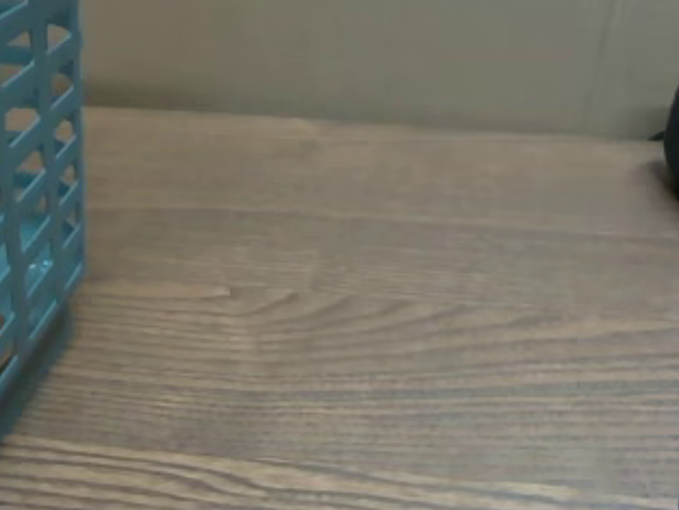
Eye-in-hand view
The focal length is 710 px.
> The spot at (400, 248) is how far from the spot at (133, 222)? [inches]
7.0 inches
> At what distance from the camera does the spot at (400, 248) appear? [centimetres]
45.5 centimetres
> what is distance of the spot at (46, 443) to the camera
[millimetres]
308 millimetres
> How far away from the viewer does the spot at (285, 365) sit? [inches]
14.1 inches
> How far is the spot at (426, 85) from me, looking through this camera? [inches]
23.8 inches
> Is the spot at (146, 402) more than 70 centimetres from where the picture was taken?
nope
